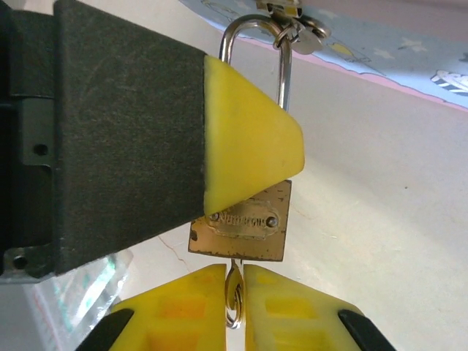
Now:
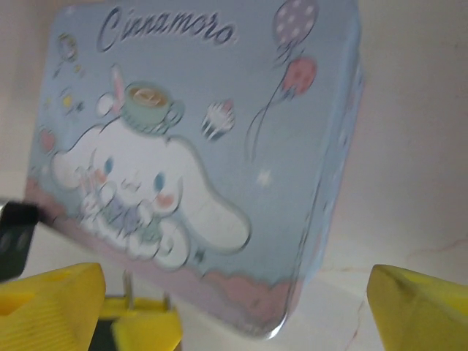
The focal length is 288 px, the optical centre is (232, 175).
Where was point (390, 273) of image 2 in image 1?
on the gripper
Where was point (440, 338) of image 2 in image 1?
on the gripper
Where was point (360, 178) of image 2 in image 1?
out of view
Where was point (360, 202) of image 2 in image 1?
out of view
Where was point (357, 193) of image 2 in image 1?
out of view
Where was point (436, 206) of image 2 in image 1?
out of view
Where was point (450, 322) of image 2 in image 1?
on the gripper
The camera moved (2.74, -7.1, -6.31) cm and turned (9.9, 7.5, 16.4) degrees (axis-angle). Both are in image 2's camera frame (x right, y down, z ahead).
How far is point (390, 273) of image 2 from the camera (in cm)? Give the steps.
Same point in image 1: it moves with the camera, so can't triangulate
Depth ≈ 8.2 cm
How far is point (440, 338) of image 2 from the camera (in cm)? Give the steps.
Same point in image 1: it moves with the camera, so can't triangulate
Depth ≈ 6.3 cm
